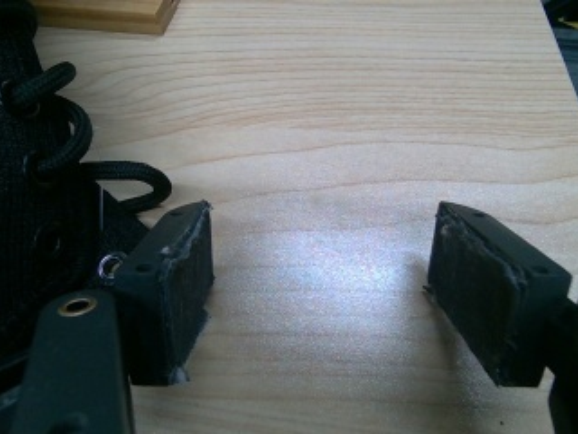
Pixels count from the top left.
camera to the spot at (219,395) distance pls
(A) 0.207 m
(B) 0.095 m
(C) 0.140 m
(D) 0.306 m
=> B
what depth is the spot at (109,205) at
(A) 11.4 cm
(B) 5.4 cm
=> A
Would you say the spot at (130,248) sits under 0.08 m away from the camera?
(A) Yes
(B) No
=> B
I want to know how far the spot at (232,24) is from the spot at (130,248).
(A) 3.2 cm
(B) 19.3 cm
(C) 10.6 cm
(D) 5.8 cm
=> C
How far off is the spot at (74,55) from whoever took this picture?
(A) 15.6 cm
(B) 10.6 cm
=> A
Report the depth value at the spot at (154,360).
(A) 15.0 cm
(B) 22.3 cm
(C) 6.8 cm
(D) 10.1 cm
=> C
